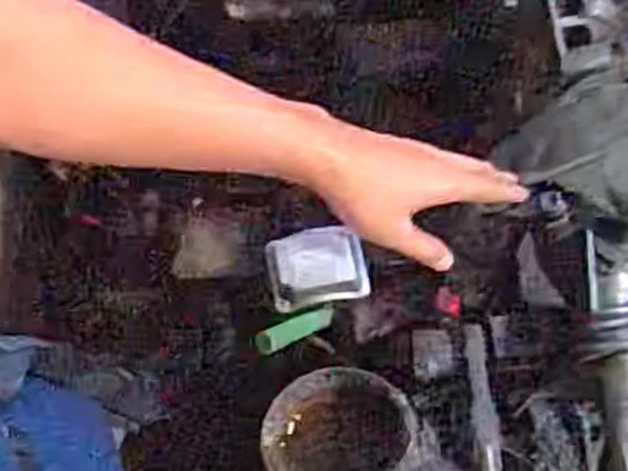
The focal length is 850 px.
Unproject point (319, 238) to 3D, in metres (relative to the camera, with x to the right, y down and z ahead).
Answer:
(0.004, 0.004, 0.775)

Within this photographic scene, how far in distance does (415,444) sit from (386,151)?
26.1cm

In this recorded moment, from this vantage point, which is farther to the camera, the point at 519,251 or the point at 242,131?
the point at 519,251

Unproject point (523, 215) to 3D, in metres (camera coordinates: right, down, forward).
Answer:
(0.155, -0.014, 0.638)

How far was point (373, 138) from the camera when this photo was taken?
21.54 inches

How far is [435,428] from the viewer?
67.7 centimetres

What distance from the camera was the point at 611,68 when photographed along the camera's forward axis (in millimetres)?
680

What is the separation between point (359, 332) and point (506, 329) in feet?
0.499

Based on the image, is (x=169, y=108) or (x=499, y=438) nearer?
(x=169, y=108)

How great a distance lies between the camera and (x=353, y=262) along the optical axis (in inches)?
30.26

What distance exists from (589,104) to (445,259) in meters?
0.192

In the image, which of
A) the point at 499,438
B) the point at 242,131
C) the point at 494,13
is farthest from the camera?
the point at 494,13

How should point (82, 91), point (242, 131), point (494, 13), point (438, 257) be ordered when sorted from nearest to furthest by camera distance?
1. point (82, 91)
2. point (242, 131)
3. point (438, 257)
4. point (494, 13)

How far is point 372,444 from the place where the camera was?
691mm

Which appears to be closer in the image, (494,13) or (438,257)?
(438,257)

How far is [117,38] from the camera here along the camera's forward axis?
17.17 inches

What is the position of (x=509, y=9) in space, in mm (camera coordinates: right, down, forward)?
(160, -184, 723)

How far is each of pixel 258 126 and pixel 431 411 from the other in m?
0.311

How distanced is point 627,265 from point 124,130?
15.68 inches

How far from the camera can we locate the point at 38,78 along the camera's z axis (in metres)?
0.411

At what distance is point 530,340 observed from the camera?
0.686 m

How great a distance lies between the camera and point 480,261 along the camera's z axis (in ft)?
2.677

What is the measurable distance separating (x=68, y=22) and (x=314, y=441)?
1.377 feet
